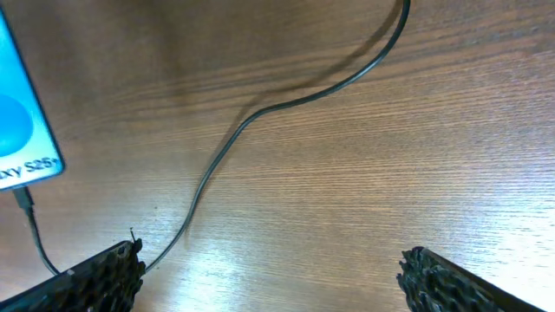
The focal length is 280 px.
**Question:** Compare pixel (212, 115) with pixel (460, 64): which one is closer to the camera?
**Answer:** pixel (460, 64)

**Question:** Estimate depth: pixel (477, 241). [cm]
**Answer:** roughly 20.7 centimetres

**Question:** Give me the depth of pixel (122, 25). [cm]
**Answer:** roughly 30.2 centimetres

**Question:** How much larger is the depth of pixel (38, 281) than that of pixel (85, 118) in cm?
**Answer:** roughly 13.2 centimetres

